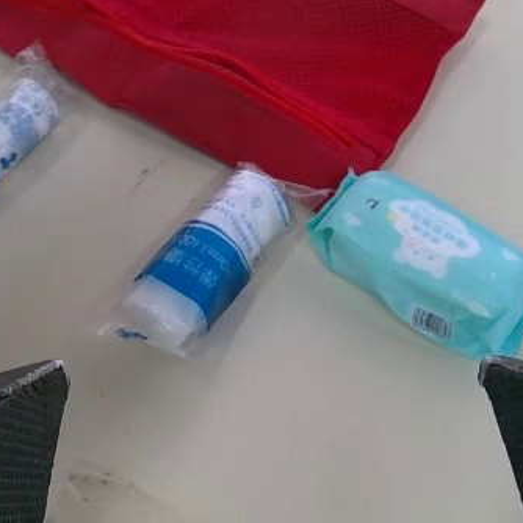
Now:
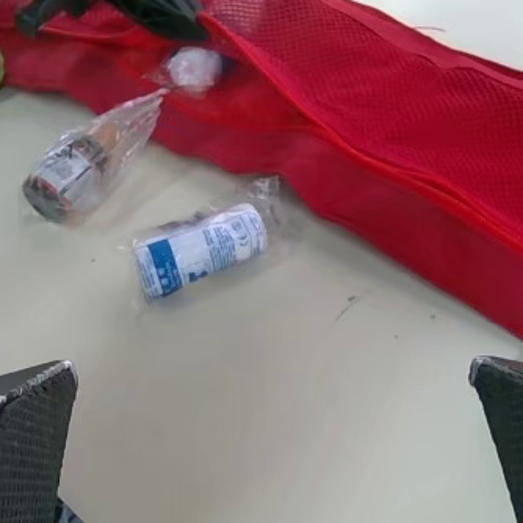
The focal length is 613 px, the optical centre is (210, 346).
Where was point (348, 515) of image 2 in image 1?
[157, 375]
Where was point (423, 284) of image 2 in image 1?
[206, 151]
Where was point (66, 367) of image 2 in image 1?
on the gripper
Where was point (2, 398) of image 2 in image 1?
on the gripper
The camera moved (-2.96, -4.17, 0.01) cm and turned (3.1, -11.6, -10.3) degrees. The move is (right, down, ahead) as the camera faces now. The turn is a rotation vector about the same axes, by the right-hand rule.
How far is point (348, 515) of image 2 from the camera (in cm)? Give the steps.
In image 1: (157, 375)
Lens distortion: small
Corrected for the turn = (157, 375) rotated by (-3.1, 11.6, 10.3) degrees = (274, 410)
Parallax in y = 410 − 515 = -105 px
Pixels from centre = 410 − 346 = 64 px
Depth = (focal length × move down − pixels from centre × move ahead) ÷ parallax = (613 × (-4.17) − 64 × 0.01) ÷ (-105) = (-2556.21 − 0.64) ÷ (-105) = -2556.85 ÷ (-105) = 24.4 cm
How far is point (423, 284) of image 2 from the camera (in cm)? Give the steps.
In image 1: (206, 151)
Lens distortion: small
Corrected for the turn = (206, 151) rotated by (-3.1, 11.6, 10.3) degrees = (363, 196)
Parallax in y = 196 − 284 = -88 px
Pixels from centre = 196 − 346 = -150 px
Depth = (focal length × move down − pixels from centre × move ahead) ÷ parallax = (613 × (-4.17) − (-150) × 0.01) ÷ (-88) = (-2556.21 − (-1.5)) ÷ (-88) = -2554.71 ÷ (-88) = 29.0 cm
